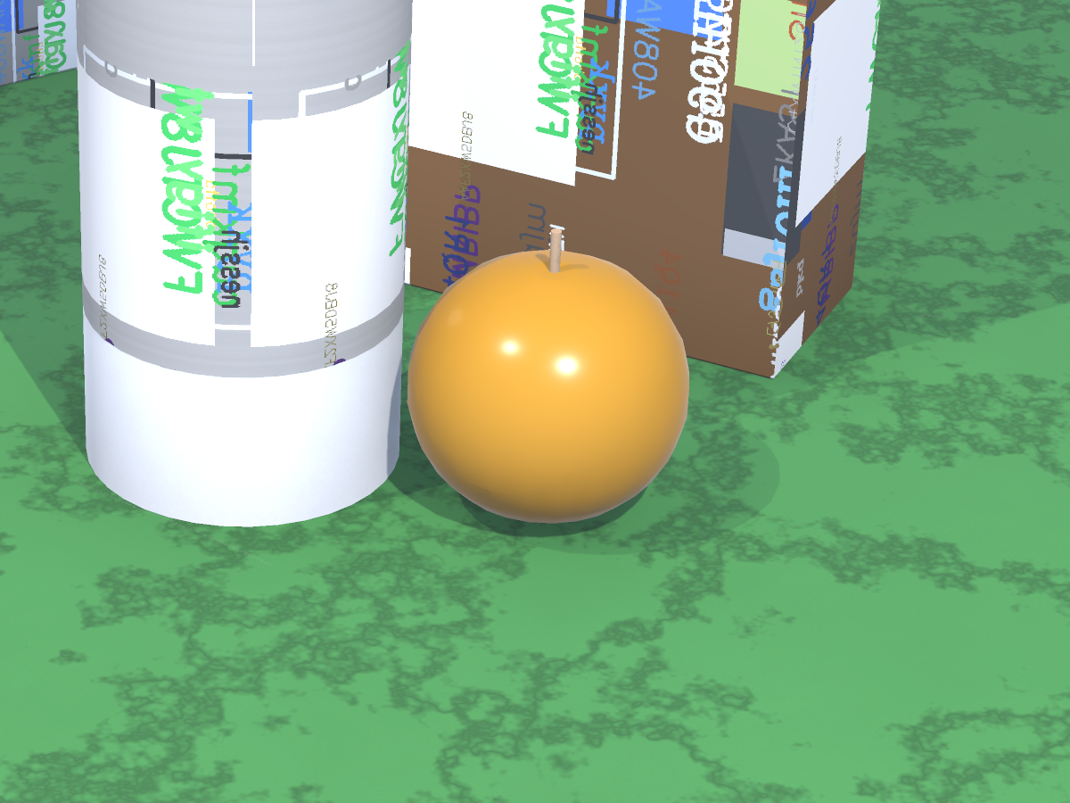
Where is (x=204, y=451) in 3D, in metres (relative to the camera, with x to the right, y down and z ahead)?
(-0.076, 0.011, 0.818)

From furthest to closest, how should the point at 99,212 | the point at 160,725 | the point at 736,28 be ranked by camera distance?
the point at 736,28 → the point at 99,212 → the point at 160,725

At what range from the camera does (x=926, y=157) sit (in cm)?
101.8

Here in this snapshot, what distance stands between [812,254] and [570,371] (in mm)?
127

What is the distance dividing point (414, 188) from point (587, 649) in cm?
17.7

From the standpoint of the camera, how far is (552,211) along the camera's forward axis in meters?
0.91

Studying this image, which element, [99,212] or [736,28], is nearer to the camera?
[99,212]

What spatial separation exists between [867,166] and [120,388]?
0.28 metres

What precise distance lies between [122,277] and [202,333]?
23 mm

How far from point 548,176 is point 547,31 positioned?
4.0cm

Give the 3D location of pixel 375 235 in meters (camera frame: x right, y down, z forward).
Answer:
(-0.036, -0.038, 0.808)

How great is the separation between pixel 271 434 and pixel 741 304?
14.1 centimetres

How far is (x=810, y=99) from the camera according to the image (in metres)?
0.87

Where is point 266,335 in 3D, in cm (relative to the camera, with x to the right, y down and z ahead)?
(-6.1, -1.5, 80.3)

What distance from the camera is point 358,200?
0.80m

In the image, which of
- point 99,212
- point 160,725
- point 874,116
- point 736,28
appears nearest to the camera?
point 160,725

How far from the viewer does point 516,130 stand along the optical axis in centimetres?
90.0

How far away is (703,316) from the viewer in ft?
2.95

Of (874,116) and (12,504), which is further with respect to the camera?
(874,116)

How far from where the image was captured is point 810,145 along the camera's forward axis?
879 mm

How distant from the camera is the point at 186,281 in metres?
0.80

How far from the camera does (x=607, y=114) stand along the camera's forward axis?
886 millimetres
